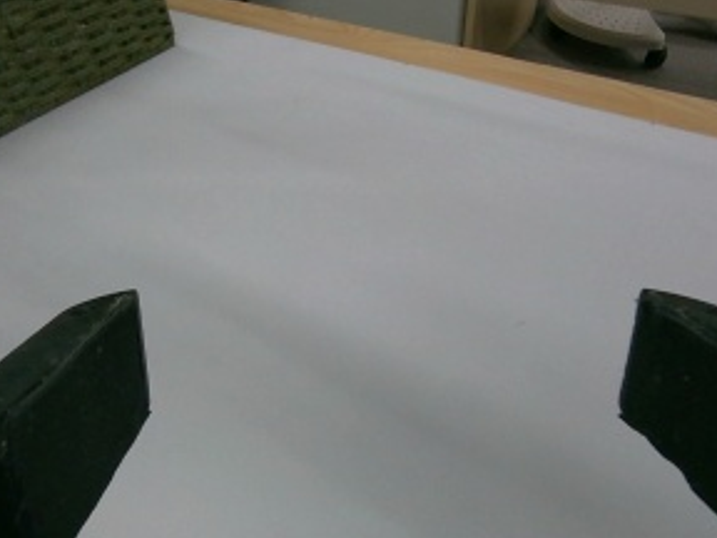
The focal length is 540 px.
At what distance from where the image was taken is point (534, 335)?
26.6cm

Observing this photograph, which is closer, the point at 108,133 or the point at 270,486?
the point at 270,486

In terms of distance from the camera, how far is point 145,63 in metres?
0.492

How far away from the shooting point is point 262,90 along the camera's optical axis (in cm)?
44.7

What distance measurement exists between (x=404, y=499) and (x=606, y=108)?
0.358 m

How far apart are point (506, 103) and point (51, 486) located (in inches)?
16.17

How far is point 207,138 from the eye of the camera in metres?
0.397

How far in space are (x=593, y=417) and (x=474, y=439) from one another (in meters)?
0.053

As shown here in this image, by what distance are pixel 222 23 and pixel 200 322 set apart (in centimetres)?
39.5

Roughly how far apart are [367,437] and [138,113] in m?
0.333

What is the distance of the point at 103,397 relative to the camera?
0.078m

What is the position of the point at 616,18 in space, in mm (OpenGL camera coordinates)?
(764, 745, -1648)

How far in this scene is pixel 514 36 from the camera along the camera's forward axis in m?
1.730

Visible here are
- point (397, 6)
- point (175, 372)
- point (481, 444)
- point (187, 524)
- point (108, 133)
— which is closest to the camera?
point (187, 524)

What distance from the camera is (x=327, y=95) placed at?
0.435 meters

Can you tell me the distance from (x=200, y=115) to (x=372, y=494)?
32.2 centimetres

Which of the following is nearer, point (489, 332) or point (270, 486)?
point (270, 486)

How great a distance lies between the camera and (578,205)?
33.1 cm

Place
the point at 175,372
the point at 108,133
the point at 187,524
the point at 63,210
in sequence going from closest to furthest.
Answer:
1. the point at 187,524
2. the point at 175,372
3. the point at 63,210
4. the point at 108,133

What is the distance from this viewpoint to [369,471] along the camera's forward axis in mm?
219

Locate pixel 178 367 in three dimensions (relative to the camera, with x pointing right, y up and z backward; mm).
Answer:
(-87, -47, -256)

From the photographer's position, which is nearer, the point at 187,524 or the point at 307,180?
the point at 187,524

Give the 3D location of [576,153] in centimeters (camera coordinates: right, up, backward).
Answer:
(14.5, 7.7, -36.8)
